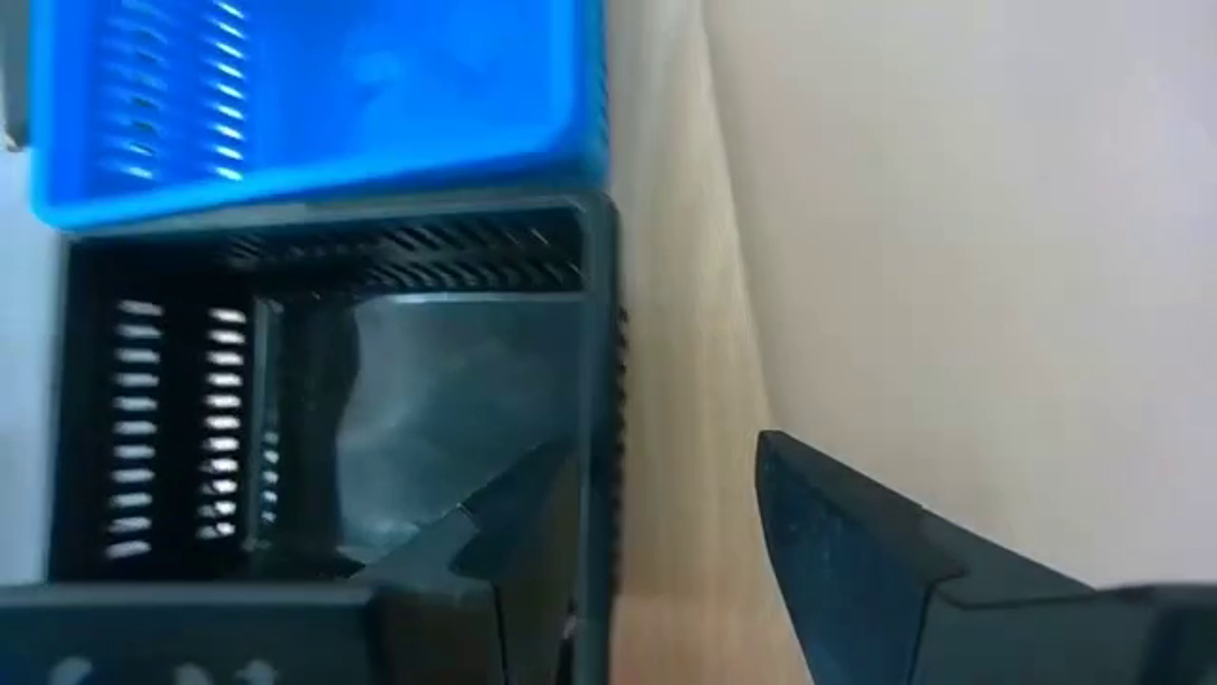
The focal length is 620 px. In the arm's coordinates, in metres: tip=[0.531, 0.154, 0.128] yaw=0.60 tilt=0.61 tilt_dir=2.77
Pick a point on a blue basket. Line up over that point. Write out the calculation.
Blue basket: pixel (301, 111)
Going straight down, the gripper lands at: (732, 448)
Gap right in the image ≈ -0.159 m
Gap up in the image ≈ 0.126 m
Image right, in the arm's axes = (cos(yaw), sin(yaw)) = (cos(0.60), sin(0.60)) = (0.825, 0.565)
Image up, in the arm's axes = (-sin(yaw), cos(yaw)) = (-0.565, 0.825)
Move = gap right · image right + gap up · image up = -0.159 · (0.825, 0.565) + 0.126 · (-0.565, 0.825) = (-0.202, 0.014) m
Target = tip + move = (0.531, 0.154) + (-0.202, 0.014) = (0.329, 0.168) m
Distance to move = √((-0.202)² + 0.014²) = 0.202 m
Lined up to begin with (within 0.02 m)? 0.202 ≥ 0.02, so no
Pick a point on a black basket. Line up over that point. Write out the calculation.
Black basket: pixel (331, 354)
Going straight down, the gripper lands at: (732, 448)
Gap right in the image ≈ -0.131 m
Gap up in the image ≈ 0.030 m
Image right, in the arm's axes = (cos(yaw), sin(yaw)) = (cos(0.60), sin(0.60)) = (0.825, 0.565)
Image up, in the arm's axes = (-sin(yaw), cos(yaw)) = (-0.565, 0.825)
Move = gap right · image right + gap up · image up = -0.131 · (0.825, 0.565) + 0.030 · (-0.565, 0.825) = (-0.125, -0.049) m
Target = tip + move = (0.531, 0.154) + (-0.125, -0.049) = (0.406, 0.105) m
Distance to move = √((-0.125)² + (-0.049)²) = 0.134 m
Lined up to begin with (within 0.02 m)? 0.134 ≥ 0.02, so no
